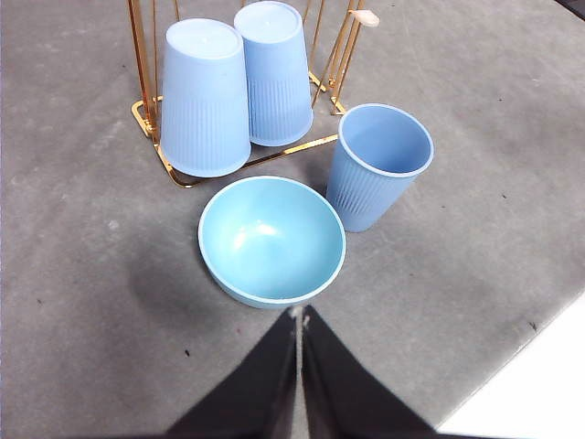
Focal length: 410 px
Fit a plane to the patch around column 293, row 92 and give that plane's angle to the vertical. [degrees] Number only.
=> 11
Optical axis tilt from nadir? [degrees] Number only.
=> 35
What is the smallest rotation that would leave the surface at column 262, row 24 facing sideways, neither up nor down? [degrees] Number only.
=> 86
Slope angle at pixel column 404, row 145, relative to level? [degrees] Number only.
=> 79
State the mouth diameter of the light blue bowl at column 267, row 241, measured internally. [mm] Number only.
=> 116
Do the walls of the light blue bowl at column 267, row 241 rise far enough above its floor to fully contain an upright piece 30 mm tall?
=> Yes.
